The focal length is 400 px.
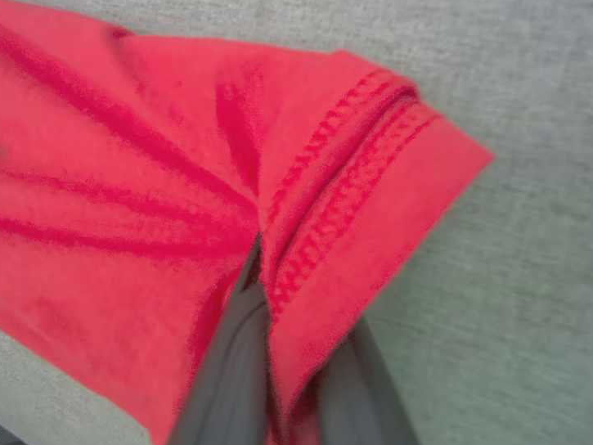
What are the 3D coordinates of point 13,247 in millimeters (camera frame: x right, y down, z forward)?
(-111, 10, 153)

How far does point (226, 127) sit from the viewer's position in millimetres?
114

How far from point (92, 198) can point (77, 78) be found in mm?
43

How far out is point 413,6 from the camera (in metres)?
0.104

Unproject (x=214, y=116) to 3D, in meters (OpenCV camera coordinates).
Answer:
(-0.024, -0.031, 0.115)

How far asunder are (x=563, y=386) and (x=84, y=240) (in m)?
0.153

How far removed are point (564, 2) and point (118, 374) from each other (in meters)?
0.173

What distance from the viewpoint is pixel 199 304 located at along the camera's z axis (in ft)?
0.412

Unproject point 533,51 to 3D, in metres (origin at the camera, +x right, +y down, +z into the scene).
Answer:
(0.058, -0.042, 0.096)

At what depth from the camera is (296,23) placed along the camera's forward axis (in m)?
0.113

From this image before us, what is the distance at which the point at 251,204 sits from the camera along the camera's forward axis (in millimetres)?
115

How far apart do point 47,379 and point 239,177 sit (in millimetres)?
126

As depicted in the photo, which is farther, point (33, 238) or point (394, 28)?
point (33, 238)

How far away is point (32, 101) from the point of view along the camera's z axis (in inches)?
5.63

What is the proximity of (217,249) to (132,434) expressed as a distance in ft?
0.268

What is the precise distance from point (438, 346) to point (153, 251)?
0.092m

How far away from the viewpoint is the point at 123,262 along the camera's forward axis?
0.138 metres

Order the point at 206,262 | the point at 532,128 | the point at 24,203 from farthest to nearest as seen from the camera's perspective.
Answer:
the point at 24,203, the point at 206,262, the point at 532,128

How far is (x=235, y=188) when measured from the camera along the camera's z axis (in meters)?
0.115

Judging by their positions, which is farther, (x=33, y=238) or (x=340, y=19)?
(x=33, y=238)

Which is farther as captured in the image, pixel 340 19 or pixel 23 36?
pixel 23 36

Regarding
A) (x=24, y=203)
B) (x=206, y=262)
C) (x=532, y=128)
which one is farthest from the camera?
(x=24, y=203)

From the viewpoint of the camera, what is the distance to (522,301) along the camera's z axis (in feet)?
0.328
